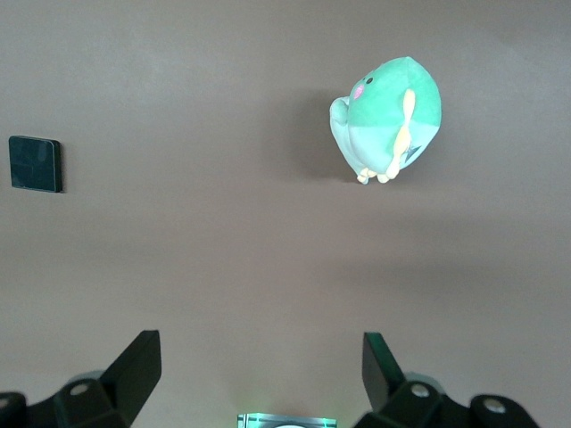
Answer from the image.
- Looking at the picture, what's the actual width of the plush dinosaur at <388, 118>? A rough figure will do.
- 11 centimeters
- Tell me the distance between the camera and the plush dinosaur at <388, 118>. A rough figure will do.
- 36 centimeters
